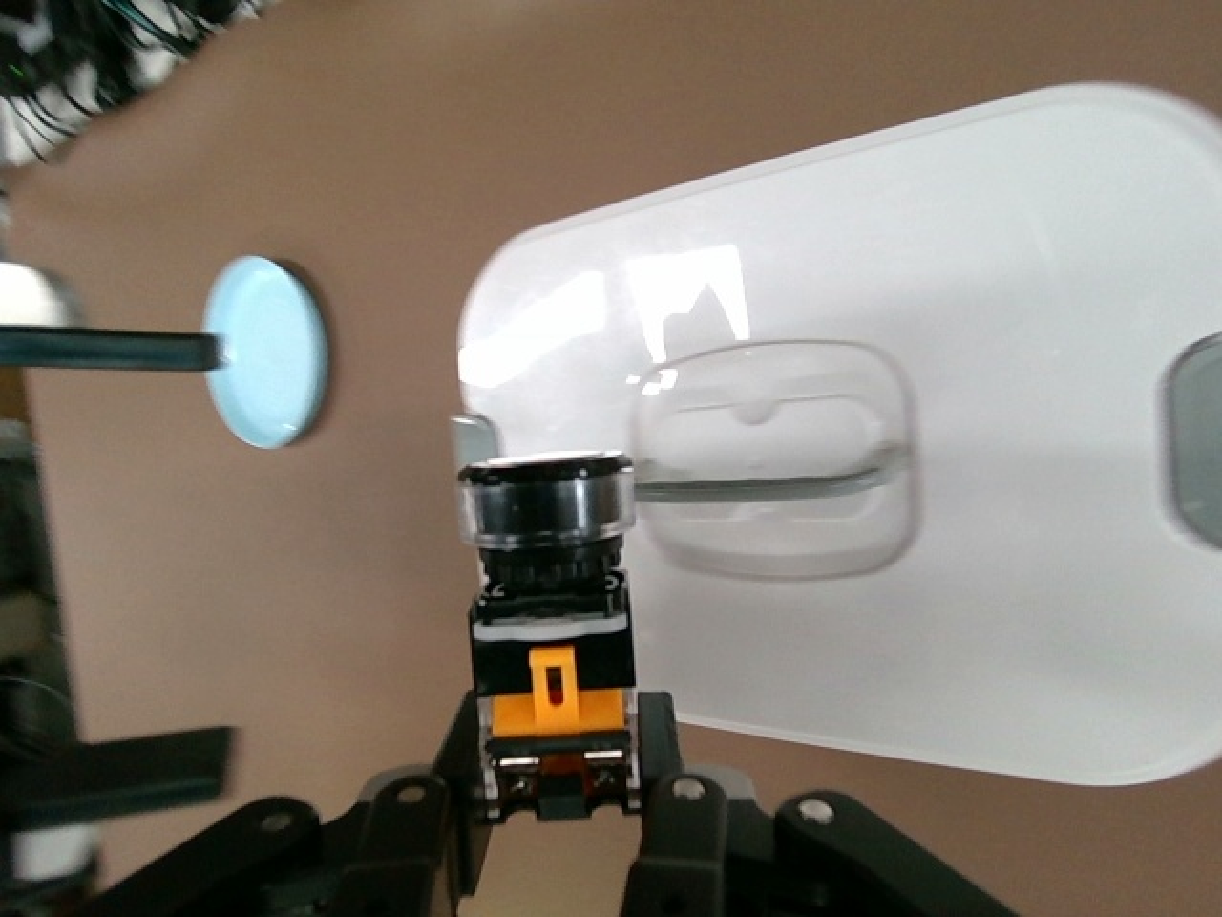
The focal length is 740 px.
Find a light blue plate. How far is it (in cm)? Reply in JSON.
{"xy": [264, 319], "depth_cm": 71.7}
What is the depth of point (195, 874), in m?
0.097
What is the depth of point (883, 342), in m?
0.272
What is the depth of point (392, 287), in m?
0.629
